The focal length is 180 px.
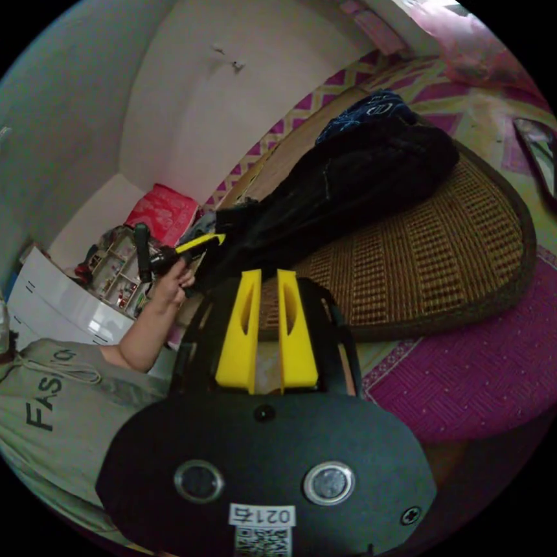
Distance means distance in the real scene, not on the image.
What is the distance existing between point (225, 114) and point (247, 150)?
1.772 ft

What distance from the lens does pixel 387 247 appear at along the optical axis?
19.0 cm

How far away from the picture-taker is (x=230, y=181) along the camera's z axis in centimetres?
242.2

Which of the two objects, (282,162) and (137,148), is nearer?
(282,162)

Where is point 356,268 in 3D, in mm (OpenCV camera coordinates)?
(95, -12, 213)

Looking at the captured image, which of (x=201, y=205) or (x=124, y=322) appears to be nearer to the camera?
(x=124, y=322)

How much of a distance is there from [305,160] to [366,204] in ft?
0.914

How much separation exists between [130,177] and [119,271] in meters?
1.964

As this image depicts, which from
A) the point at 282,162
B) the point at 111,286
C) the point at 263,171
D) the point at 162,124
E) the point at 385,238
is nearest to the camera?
the point at 385,238

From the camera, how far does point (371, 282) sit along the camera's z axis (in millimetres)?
188

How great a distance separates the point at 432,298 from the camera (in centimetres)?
12.8

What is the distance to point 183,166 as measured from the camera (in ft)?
7.696

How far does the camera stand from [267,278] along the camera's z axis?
1.162 ft

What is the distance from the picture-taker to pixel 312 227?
0.862 ft

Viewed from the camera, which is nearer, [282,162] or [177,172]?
[282,162]

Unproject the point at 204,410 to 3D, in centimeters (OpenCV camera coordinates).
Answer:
(-2.2, 4.1, 4.6)

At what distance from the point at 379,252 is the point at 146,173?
394.8 centimetres

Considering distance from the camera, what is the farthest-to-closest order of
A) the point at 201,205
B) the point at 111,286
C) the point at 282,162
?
the point at 201,205
the point at 111,286
the point at 282,162

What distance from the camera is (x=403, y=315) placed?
0.472 feet

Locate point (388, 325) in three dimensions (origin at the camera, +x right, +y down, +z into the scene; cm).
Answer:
(10.1, 4.4, 15.1)

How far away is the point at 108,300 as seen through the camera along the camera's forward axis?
2203 millimetres

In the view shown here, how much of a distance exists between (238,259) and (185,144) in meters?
2.707

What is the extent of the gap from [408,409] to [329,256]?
21.1cm
